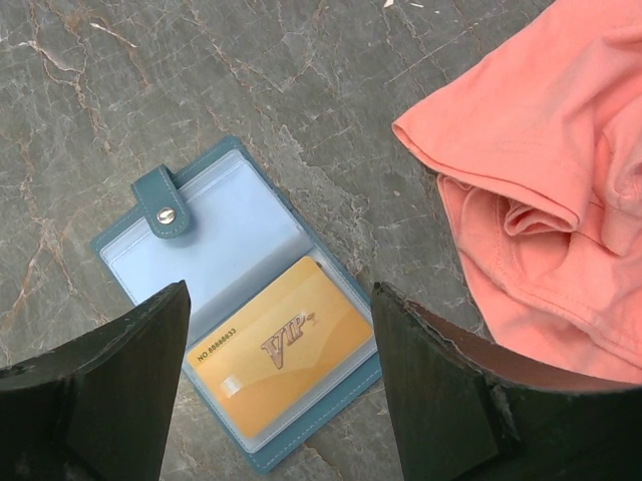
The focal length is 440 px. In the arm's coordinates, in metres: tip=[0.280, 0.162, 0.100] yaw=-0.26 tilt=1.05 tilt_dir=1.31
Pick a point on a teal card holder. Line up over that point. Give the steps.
Teal card holder: pixel (213, 230)
Going straight down, the gripper lands at: (279, 298)
Gap right in the image: about -0.036 m
Gap up in the image: about 0.036 m
Image right, in the arm's axes = (cos(yaw), sin(yaw)) = (cos(-0.26), sin(-0.26)) = (0.966, -0.257)
Image up, in the arm's axes = (-sin(yaw), cos(yaw)) = (0.257, 0.966)
Move = gap right * image right + gap up * image up = -0.036 * (0.966, -0.257) + 0.036 * (0.257, 0.966) = (-0.026, 0.044) m
Goal = tip + move = (0.280, 0.162) + (-0.026, 0.044) = (0.254, 0.206) m
Distance to move = sqrt((-0.026)^2 + 0.044^2) = 0.051 m
Already lined up (within 0.02 m)? 0.051 >= 0.02, so no
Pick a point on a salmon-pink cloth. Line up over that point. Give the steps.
Salmon-pink cloth: pixel (562, 137)
Going straight down, the gripper lands at: (279, 298)
Gap right in the image: about 0.137 m
Gap up in the image: about 0.076 m
Image right, in the arm's axes = (cos(yaw), sin(yaw)) = (cos(-0.26), sin(-0.26)) = (0.966, -0.257)
Image up, in the arm's axes = (-sin(yaw), cos(yaw)) = (0.257, 0.966)
Move = gap right * image right + gap up * image up = 0.137 * (0.966, -0.257) + 0.076 * (0.257, 0.966) = (0.152, 0.038) m
Goal = tip + move = (0.280, 0.162) + (0.152, 0.038) = (0.432, 0.200) m
Distance to move = sqrt(0.152^2 + 0.038^2) = 0.157 m
Already lined up (within 0.02 m)? 0.157 >= 0.02, so no
